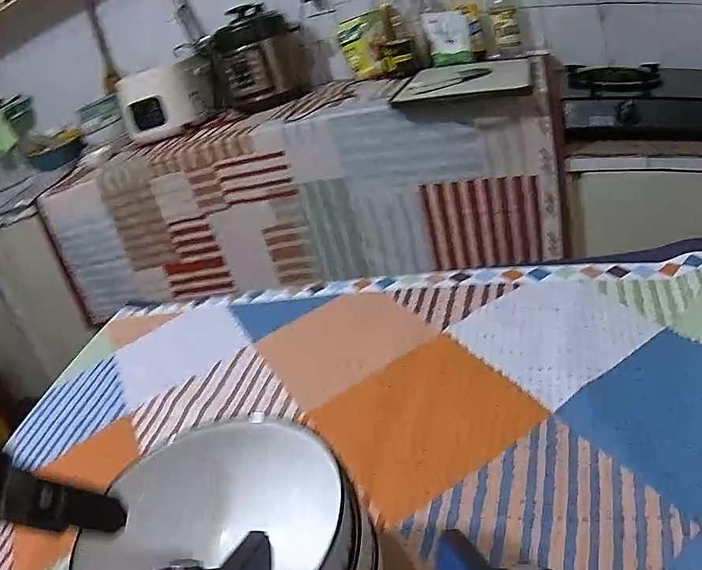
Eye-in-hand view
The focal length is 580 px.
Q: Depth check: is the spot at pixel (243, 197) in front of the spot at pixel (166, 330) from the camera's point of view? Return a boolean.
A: false
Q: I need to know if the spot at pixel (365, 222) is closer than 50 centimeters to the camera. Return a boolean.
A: false
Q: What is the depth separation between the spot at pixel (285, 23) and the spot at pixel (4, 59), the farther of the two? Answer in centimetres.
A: 34 centimeters
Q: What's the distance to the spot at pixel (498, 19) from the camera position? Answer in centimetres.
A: 136 centimeters
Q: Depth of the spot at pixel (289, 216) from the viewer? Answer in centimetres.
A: 136 centimeters
